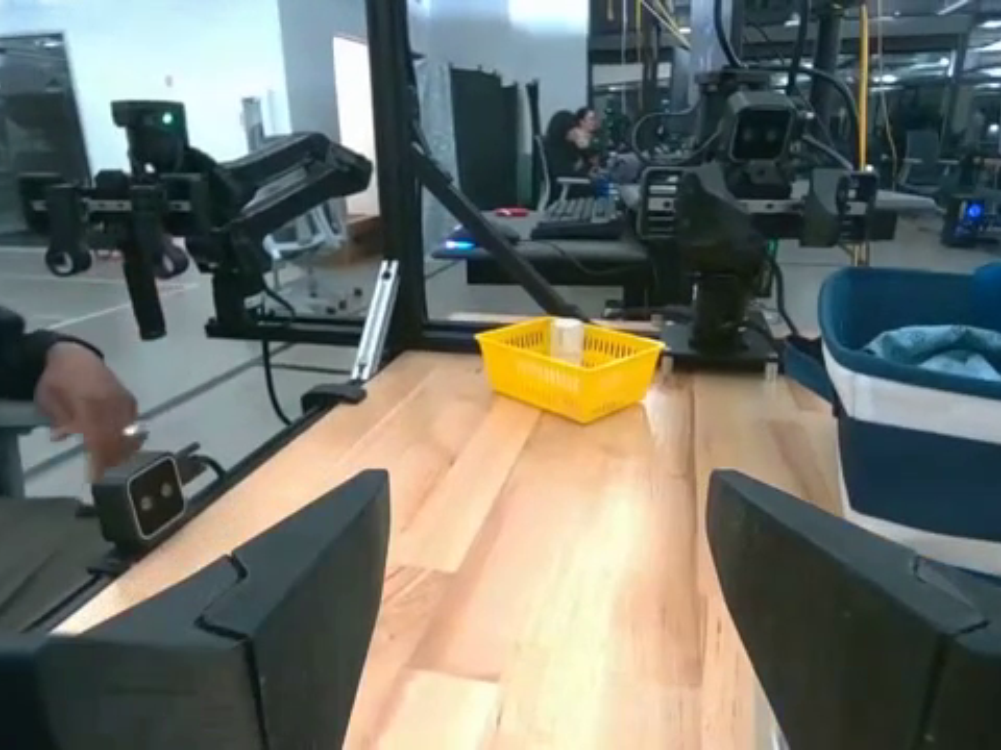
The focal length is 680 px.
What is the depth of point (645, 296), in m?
1.11
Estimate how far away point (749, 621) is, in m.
0.09
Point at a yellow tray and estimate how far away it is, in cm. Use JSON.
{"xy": [580, 392], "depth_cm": 59.0}
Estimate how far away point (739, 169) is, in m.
0.55
